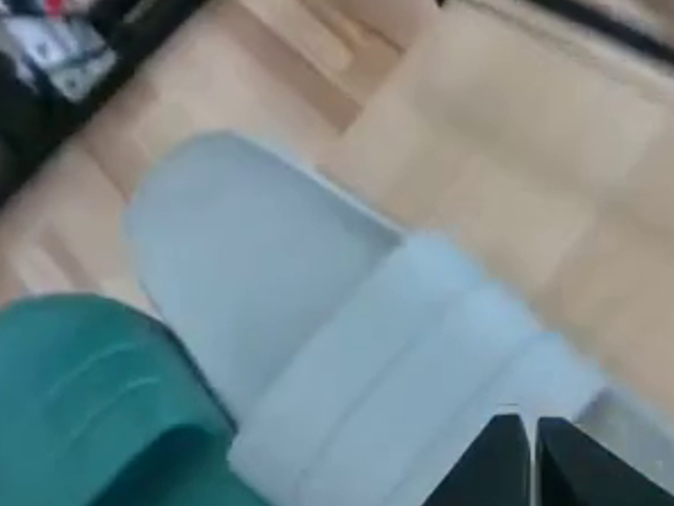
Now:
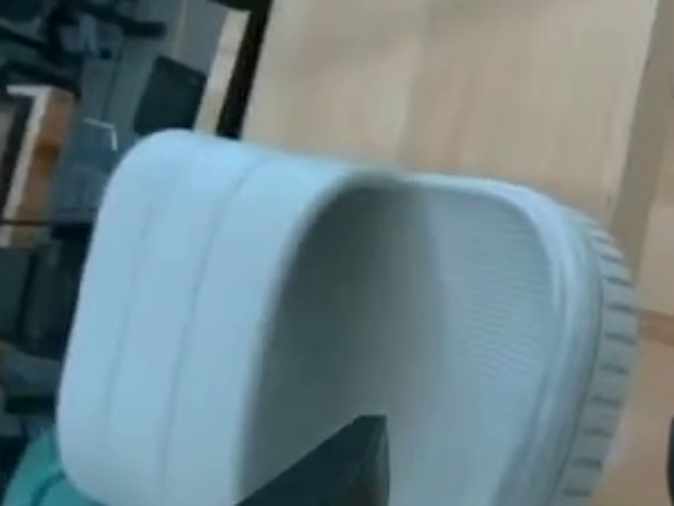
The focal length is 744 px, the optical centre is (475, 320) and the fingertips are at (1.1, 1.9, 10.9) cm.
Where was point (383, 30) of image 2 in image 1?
[554, 176]
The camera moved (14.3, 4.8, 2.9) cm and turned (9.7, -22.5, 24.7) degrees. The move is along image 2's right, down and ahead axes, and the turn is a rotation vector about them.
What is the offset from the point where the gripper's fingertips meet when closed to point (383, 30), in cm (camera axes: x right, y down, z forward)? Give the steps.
Match in image 1: (554, 176)
Lens distortion: small
Without the rotation = (554, 176) rotated by (-9.7, 22.5, -24.7) degrees = (814, 205)
Disparity in x = 814 - 383 = 431 px
Pixels from centre = 814 - 475 = 339 px
Depth = (focal length * move right - pixels from centre * move ahead) / disparity = (744 * 14.3 - 339 * 2.9) / 431 = (10639.2 - 983.1) / 431 = 9656.1 / 431 = 22.4 cm
Right of the camera = (x - centre x) * depth / focal length = (383 - 475) * 22.4 / 744 = -2.8 cm
Down from the camera = (y - centre y) * depth / focal length = (30 - 320) * 22.4 / 744 = -8.7 cm
Offset = (right, down, depth) - fingertips = (-2.8, -8.7, 22.4) - (1.1, 1.9, 10.9) = (-3.9, -10.6, 11.5) cm
If I closed now, would that point be between the fingertips? no
